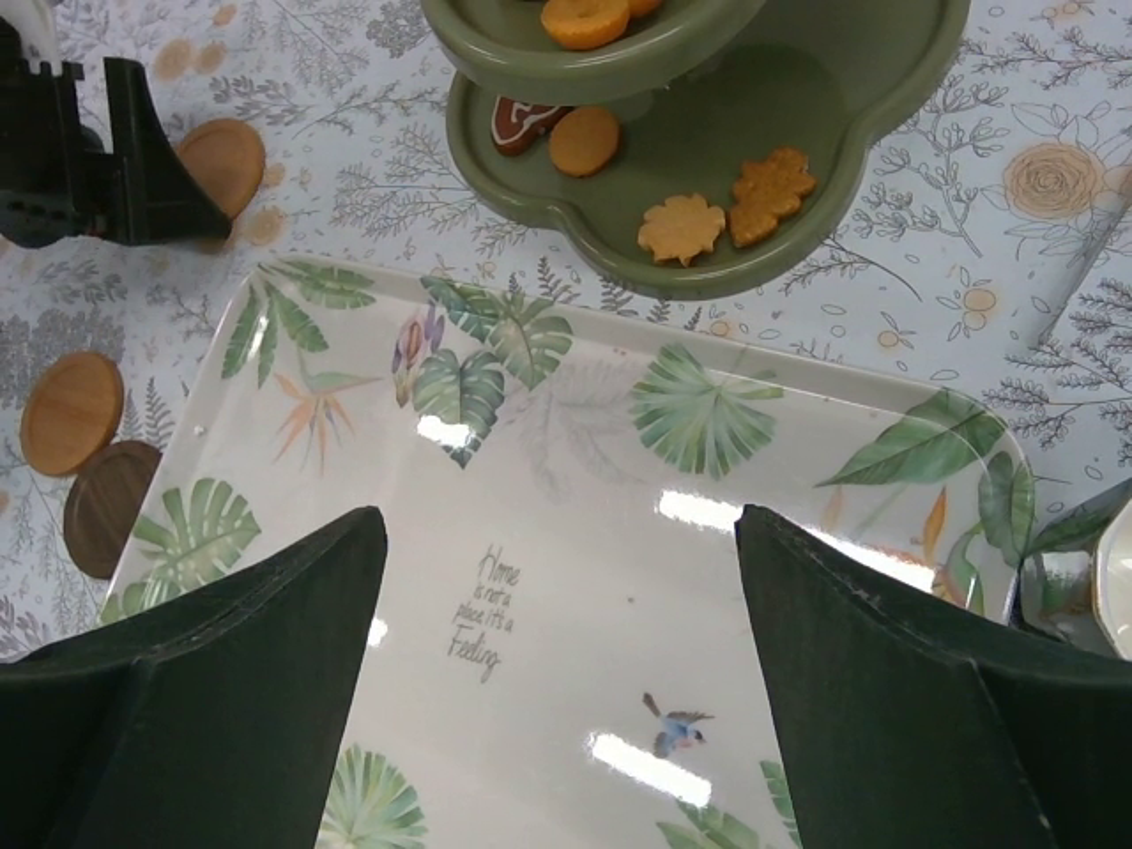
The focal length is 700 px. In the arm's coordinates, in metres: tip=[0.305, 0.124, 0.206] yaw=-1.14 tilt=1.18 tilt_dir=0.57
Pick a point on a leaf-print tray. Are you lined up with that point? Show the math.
Leaf-print tray: at (559, 460)
Where the gripper would land if lowered vertically: (694, 582)
Error right in the picture ≈ -0.065 m
Error up in the picture ≈ 0.062 m
Picture right, in the arm's axes = (cos(yaw), sin(yaw)) = (cos(-1.14), sin(-1.14)) = (0.418, -0.909)
Picture up, in the arm's axes = (-sin(yaw), cos(yaw)) = (0.909, 0.418)
Move = error right · picture right + error up · picture up = -0.065 · (0.418, -0.909) + 0.062 · (0.909, 0.418) = (0.029, 0.085) m
Goal = tip + move = (0.305, 0.124) + (0.029, 0.085) = (0.334, 0.209) m
Length of the move = √(0.029² + 0.085²) = 0.090 m
Lined up (within 0.02 m)? 0.090 ≥ 0.02, so no
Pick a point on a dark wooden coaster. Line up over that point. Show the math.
Dark wooden coaster: at (112, 485)
Where the gripper would land if lowered vertically: (694, 582)
Error right in the picture ≈ -0.373 m
Error up in the picture ≈ 0.068 m
Picture right, in the arm's axes = (cos(yaw), sin(yaw)) = (cos(-1.14), sin(-1.14)) = (0.418, -0.909)
Picture up, in the arm's axes = (-sin(yaw), cos(yaw)) = (0.909, 0.418)
Move = error right · picture right + error up · picture up = -0.373 · (0.418, -0.909) + 0.068 · (0.909, 0.418) = (-0.094, 0.367) m
Goal = tip + move = (0.305, 0.124) + (-0.094, 0.367) = (0.211, 0.491) m
Length of the move = √((-0.094)² + 0.367²) = 0.379 m
Already lined up (within 0.02 m)? 0.379 ≥ 0.02, so no
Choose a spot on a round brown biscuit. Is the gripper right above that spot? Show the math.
Round brown biscuit: at (588, 137)
Where the gripper would land if lowered vertically: (694, 582)
Error right in the picture ≈ -0.047 m
Error up in the picture ≈ 0.245 m
Picture right, in the arm's axes = (cos(yaw), sin(yaw)) = (cos(-1.14), sin(-1.14)) = (0.418, -0.909)
Picture up, in the arm's axes = (-sin(yaw), cos(yaw)) = (0.909, 0.418)
Move = error right · picture right + error up · picture up = -0.047 · (0.418, -0.909) + 0.245 · (0.909, 0.418) = (0.203, 0.145) m
Goal = tip + move = (0.305, 0.124) + (0.203, 0.145) = (0.508, 0.269) m
Length of the move = √(0.203² + 0.145²) = 0.249 m
Lined up (within 0.02 m)? 0.249 ≥ 0.02, so no
